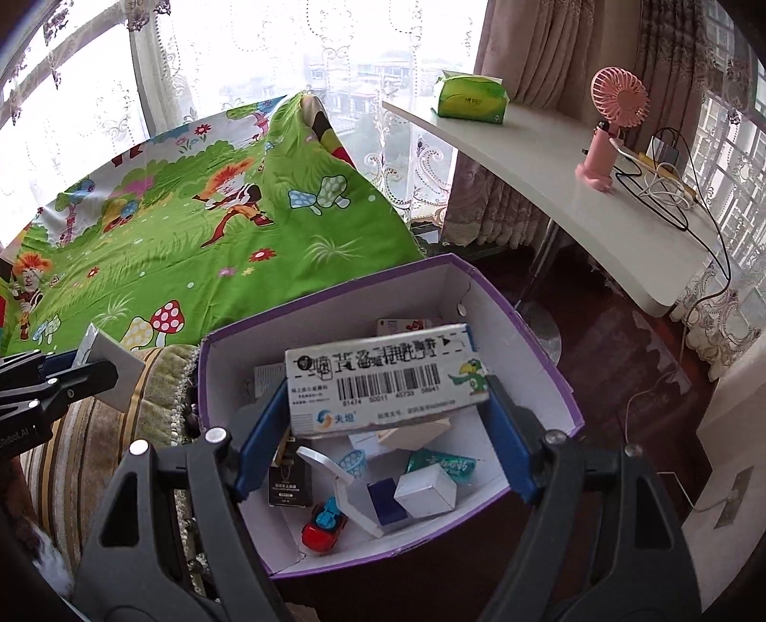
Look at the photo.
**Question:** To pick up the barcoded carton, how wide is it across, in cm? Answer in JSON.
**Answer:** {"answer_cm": 3.3}

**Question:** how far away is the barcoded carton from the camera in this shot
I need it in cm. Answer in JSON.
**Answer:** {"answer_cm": 10.2}

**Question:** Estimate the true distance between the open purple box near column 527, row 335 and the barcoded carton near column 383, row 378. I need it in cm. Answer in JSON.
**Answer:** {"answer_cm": 21.7}

